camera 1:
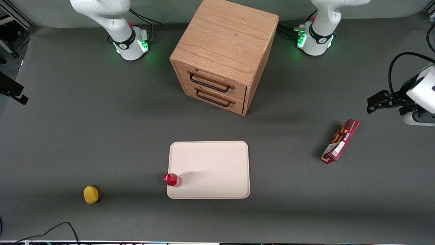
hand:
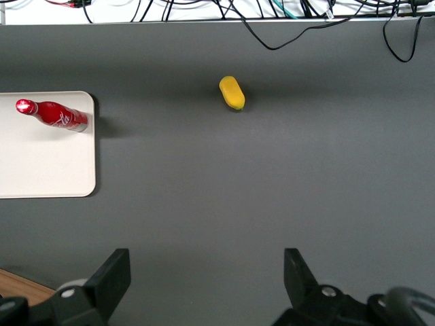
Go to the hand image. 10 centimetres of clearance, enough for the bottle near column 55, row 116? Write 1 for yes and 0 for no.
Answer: 1
